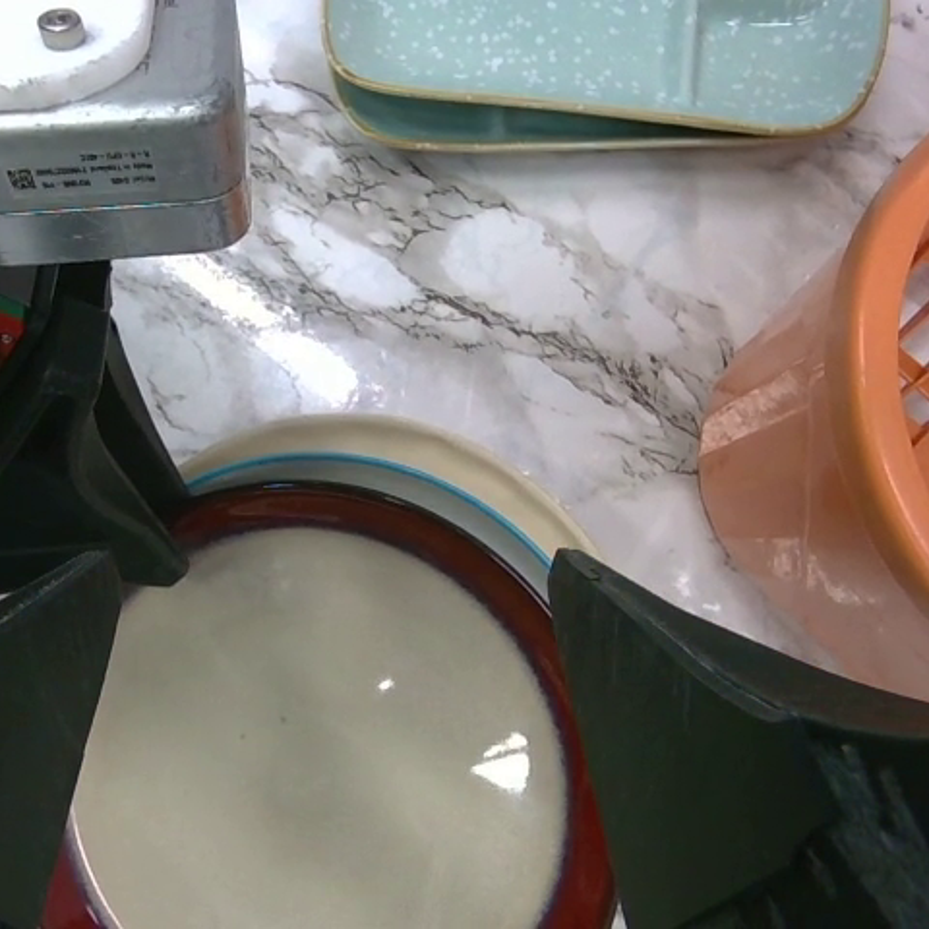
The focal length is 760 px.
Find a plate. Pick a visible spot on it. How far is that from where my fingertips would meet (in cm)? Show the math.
Where the fingertips would meet: at (330, 569), depth ~ 14.9 cm
Plate: at (736, 66), depth ~ 30.3 cm
Forward = object depth - fingertip depth = 30.3 - 14.9 = 15.4 cm
Right of the fingertips ~ 15.8 cm
Down from the fingertips ~ -18.2 cm
Straight-line distance = sqrt(forward**2 + right**2 + down**2) = sqrt(15.4**2 + 15.8**2 + (-18.2)**2) = 28.6 cm
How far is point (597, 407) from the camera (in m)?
0.318
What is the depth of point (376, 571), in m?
0.257
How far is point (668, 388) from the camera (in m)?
0.316
